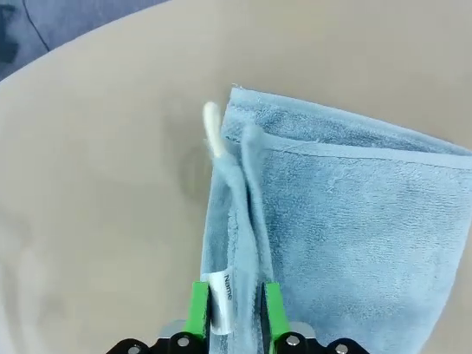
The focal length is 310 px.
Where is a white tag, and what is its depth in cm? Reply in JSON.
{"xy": [219, 281], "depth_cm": 13.9}
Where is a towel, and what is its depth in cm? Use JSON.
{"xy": [344, 207], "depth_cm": 17.4}
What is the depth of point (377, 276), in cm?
17.9
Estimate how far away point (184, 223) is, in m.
0.208
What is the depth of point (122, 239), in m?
0.219
